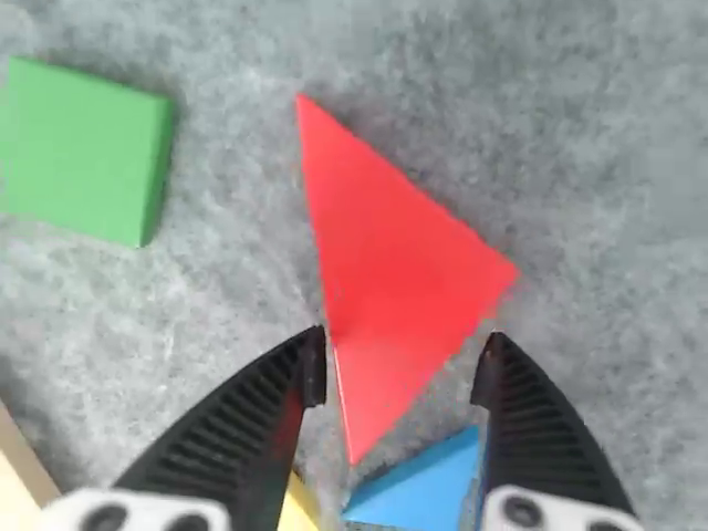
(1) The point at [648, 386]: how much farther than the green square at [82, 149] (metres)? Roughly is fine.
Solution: 0.02 m.
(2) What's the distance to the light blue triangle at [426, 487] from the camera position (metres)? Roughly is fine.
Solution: 0.14 m.
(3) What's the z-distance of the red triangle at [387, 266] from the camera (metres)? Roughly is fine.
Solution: 0.12 m.
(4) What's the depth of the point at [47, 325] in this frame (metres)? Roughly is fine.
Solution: 0.14 m.
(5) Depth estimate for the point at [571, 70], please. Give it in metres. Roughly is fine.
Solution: 0.12 m.
